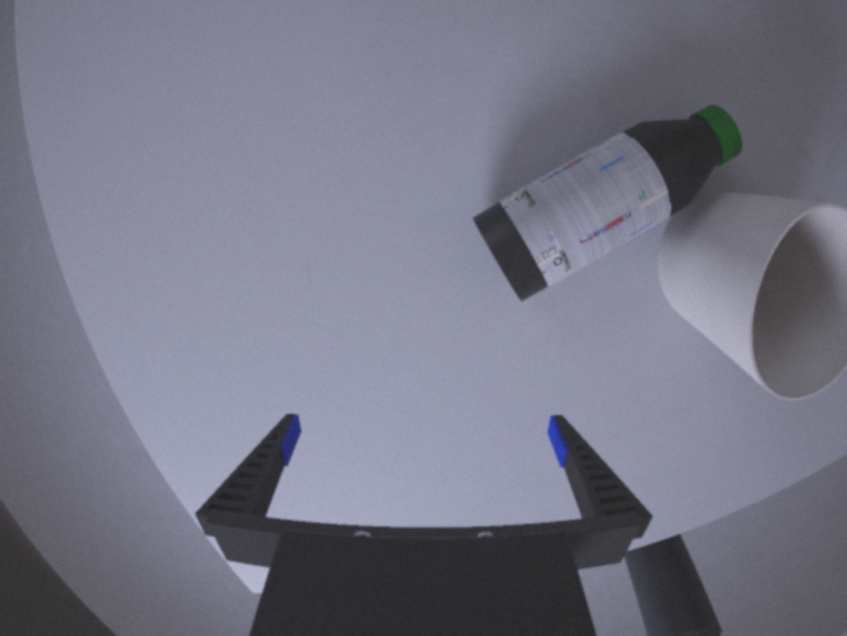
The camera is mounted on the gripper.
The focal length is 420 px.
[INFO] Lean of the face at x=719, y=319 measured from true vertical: 1°
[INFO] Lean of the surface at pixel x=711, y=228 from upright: 1°
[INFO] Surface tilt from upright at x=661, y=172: 86°
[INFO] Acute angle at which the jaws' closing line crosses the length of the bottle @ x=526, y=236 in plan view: 33°
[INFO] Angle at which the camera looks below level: 70°
